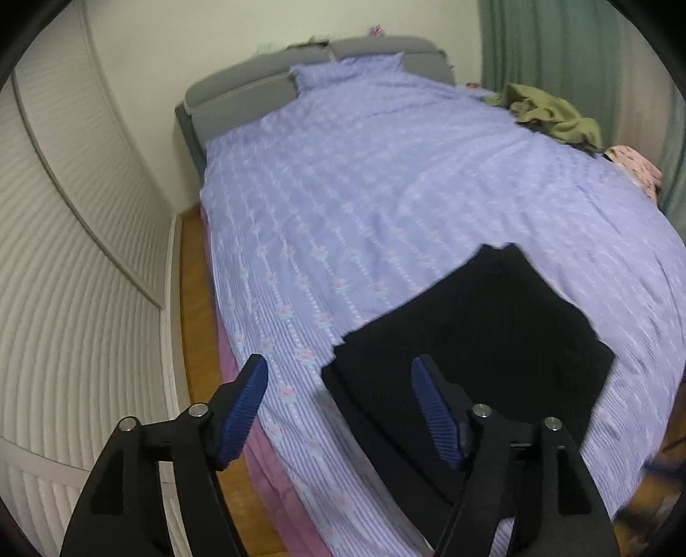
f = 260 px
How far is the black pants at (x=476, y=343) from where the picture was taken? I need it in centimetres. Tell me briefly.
Around 24.8 centimetres.
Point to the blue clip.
I can't answer that: there isn't a blue clip in the photo.
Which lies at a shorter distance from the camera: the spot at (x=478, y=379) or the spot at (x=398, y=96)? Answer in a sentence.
That's the spot at (x=478, y=379).
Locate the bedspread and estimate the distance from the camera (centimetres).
(x=365, y=193), 59.1 centimetres
